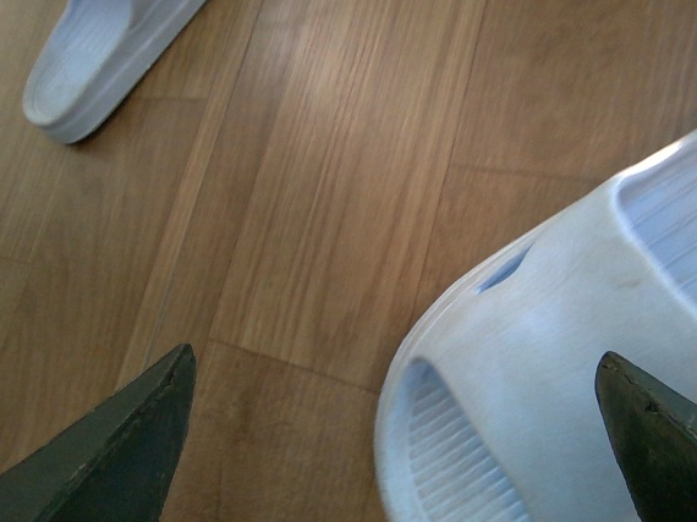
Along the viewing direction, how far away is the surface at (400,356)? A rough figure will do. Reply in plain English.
From where the picture was taken, the surface at (400,356) is about 207 millimeters away.
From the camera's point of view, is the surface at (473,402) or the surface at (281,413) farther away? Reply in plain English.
Between the surface at (281,413) and the surface at (473,402), the more distant from the lens is the surface at (281,413).
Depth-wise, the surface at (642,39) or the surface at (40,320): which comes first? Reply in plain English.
Between the surface at (40,320) and the surface at (642,39), the nearer to the camera turns out to be the surface at (642,39).
